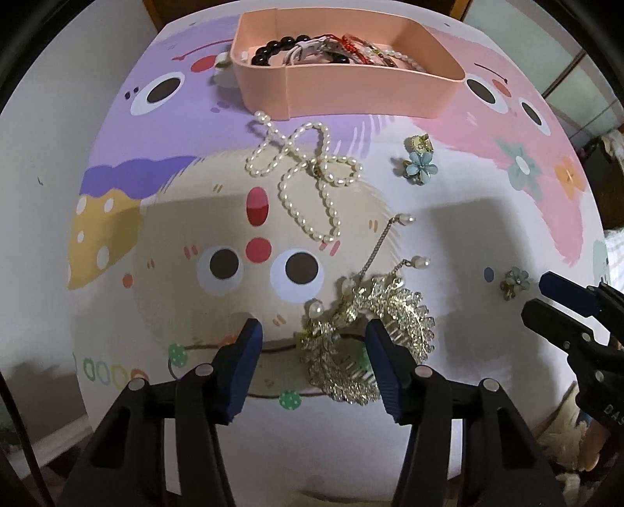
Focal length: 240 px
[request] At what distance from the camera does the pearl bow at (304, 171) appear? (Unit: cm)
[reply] Close to 14.2cm.
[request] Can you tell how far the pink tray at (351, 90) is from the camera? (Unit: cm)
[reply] Its depth is about 12.6cm.
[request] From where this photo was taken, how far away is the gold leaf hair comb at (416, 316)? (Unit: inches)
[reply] Approximately 5.0in.
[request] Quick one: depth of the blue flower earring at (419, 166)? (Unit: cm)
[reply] 13.2cm, roughly.
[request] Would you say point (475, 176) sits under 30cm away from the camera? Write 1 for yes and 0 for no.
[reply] 1
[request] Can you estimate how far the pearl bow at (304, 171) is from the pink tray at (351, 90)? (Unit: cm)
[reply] I'd say 6.6cm.
